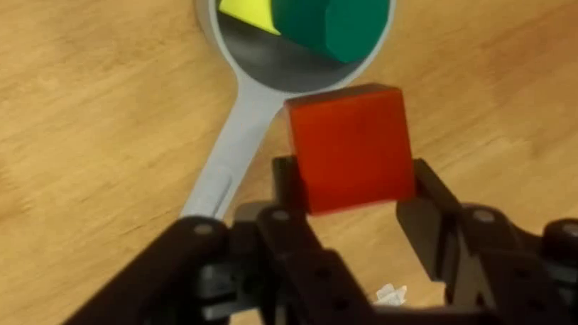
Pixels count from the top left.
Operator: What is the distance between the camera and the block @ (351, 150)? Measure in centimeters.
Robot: 15.1 cm
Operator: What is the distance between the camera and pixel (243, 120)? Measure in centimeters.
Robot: 28.7 cm
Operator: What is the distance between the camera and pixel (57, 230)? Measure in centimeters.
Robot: 26.6 cm
